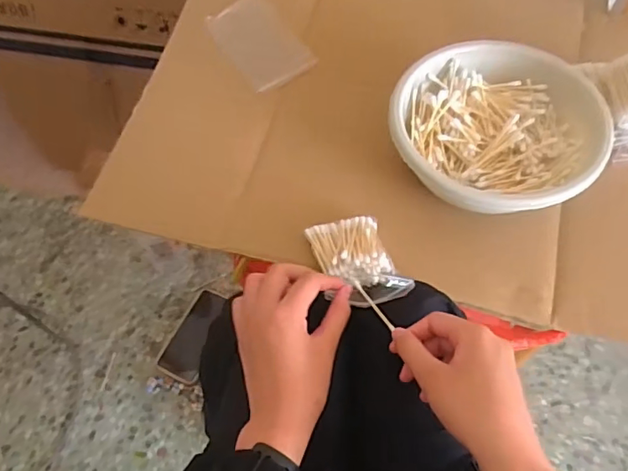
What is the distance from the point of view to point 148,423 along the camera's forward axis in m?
0.850

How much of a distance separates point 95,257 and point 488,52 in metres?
0.781

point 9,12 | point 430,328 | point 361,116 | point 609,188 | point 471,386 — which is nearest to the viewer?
point 471,386

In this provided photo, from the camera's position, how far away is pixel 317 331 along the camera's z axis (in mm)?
388

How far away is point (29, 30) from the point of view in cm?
93.7

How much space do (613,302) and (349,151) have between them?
11.59 inches

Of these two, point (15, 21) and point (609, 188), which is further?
point (15, 21)

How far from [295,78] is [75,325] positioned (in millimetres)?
616

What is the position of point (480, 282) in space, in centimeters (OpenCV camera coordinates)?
(15.4, 4.5, 49.5)

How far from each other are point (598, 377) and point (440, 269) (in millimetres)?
569

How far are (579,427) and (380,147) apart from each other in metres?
0.597

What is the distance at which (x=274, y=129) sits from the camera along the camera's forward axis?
1.946 ft

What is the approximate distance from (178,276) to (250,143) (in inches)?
19.42

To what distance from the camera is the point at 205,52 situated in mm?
632

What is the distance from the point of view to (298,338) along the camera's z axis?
357 millimetres

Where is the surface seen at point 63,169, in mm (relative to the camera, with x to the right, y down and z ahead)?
(-498, -124, 1083)

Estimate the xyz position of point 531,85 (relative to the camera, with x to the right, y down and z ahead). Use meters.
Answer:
(0.218, -0.146, 0.569)

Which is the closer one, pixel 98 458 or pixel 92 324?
pixel 98 458

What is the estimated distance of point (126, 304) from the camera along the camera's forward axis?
962 mm

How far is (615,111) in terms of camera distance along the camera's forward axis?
555 mm

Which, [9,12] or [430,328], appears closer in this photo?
[430,328]

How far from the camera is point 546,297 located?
0.482 meters

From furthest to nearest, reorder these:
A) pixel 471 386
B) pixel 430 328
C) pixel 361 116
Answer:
pixel 361 116 → pixel 430 328 → pixel 471 386
